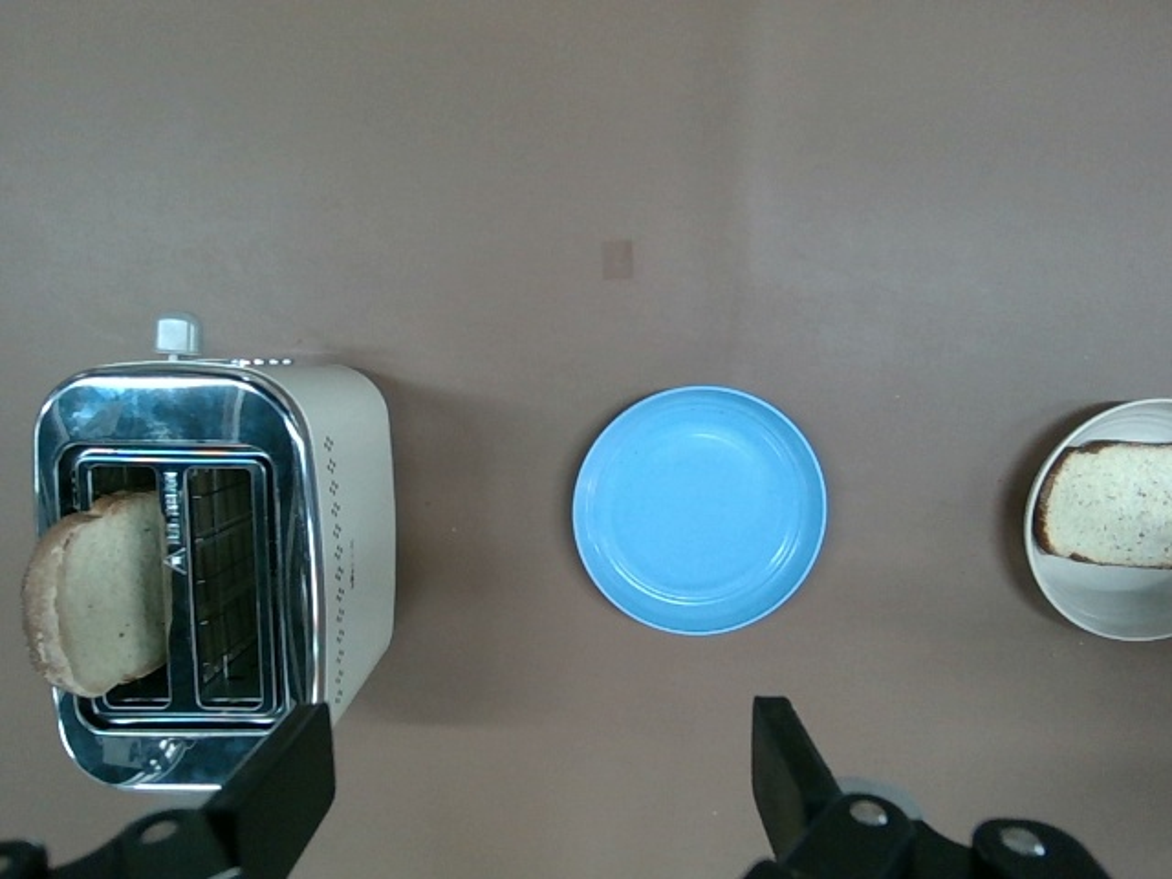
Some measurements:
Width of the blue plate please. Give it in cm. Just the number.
19.9
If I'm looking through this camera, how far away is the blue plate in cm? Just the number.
56.8
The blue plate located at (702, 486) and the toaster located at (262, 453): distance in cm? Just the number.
32.6
